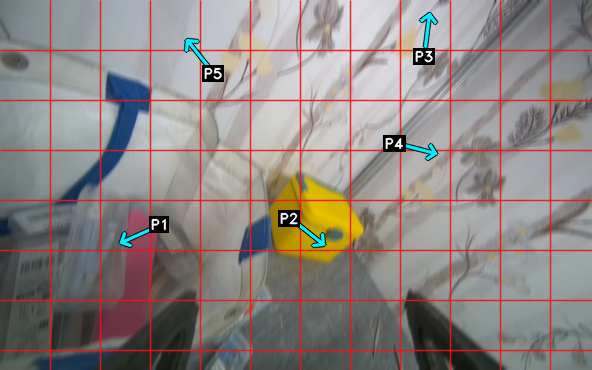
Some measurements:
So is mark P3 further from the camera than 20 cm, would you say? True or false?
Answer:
True.
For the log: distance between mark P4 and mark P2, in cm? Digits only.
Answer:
51.9
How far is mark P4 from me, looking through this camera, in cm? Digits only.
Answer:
72.9
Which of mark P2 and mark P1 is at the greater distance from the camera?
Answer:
mark P2
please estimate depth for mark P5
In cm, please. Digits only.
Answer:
36.3
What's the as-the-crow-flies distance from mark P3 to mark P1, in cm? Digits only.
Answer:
78.4
